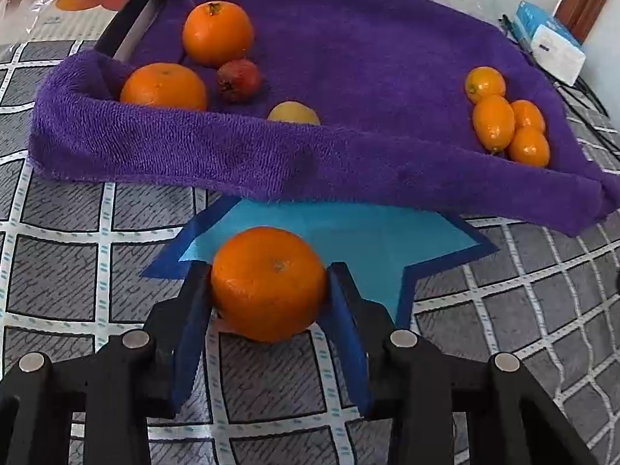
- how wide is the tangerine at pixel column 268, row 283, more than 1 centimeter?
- Yes
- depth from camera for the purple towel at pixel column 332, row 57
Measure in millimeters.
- Approximately 234 millimeters.
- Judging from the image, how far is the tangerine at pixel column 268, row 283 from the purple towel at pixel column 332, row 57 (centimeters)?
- Around 18.0 centimeters.
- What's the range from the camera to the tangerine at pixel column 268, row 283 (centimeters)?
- Depth: 10.3 centimeters.
